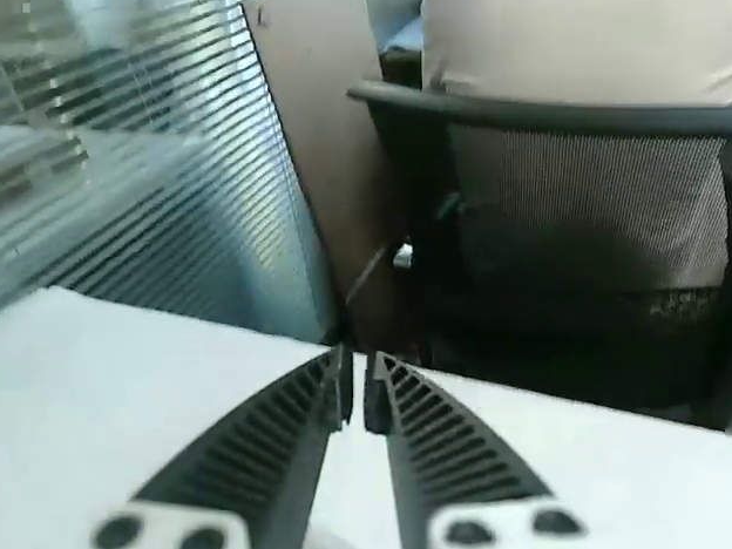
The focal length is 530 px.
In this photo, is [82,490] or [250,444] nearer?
[250,444]

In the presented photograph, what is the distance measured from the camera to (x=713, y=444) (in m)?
0.400

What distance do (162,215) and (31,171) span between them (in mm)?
218

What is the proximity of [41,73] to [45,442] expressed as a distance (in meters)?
0.488

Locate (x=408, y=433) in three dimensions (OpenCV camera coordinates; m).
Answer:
(0.008, 0.031, 0.103)

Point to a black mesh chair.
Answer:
(578,216)

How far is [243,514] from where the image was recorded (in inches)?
3.12

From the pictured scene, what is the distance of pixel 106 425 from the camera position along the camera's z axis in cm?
48.3

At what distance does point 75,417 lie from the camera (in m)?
0.494

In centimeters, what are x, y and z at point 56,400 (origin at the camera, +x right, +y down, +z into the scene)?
(-29.5, 12.1, 51.3)

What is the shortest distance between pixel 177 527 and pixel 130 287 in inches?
34.13

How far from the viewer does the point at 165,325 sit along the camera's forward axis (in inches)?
22.75

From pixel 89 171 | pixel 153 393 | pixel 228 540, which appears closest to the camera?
pixel 228 540

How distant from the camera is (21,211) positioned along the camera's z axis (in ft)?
2.322

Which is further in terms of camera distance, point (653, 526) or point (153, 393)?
point (153, 393)

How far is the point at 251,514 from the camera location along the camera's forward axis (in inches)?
3.13

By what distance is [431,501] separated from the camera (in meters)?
0.085
